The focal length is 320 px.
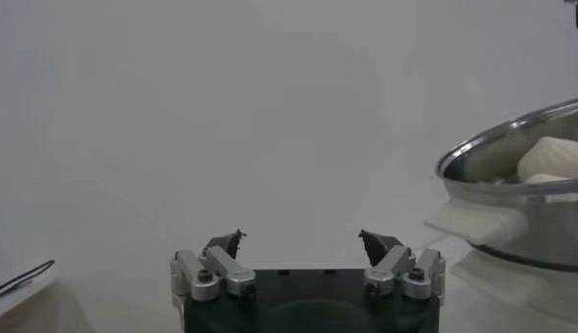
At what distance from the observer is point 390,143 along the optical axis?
642 mm

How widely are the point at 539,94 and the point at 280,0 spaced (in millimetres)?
556

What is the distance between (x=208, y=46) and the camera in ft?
1.90

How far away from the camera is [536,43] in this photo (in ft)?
2.09

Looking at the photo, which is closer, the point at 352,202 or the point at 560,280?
the point at 560,280

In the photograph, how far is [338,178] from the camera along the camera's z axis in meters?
0.64

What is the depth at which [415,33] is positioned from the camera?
0.62 metres

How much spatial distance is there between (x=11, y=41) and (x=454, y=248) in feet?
2.92

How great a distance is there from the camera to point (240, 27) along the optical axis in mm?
583

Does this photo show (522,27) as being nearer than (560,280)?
No

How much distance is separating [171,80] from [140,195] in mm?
223

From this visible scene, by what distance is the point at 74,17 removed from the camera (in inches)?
21.55

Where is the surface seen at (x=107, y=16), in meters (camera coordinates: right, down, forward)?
(-0.320, -0.265, 0.553)

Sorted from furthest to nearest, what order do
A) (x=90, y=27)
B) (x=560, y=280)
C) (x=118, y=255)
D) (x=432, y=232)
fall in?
(x=432, y=232), (x=118, y=255), (x=90, y=27), (x=560, y=280)

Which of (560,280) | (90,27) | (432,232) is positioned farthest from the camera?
(432,232)

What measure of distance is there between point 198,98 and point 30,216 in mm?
382

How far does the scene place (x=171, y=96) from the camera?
58.4 cm

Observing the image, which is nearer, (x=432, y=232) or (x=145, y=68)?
(x=145, y=68)

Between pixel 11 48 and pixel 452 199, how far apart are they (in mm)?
724

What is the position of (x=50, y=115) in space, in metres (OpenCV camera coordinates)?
(-0.431, -0.092, 0.565)

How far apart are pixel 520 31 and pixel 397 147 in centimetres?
33.2

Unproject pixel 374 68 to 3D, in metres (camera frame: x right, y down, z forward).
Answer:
(0.164, -0.189, 0.618)

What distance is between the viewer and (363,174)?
645mm
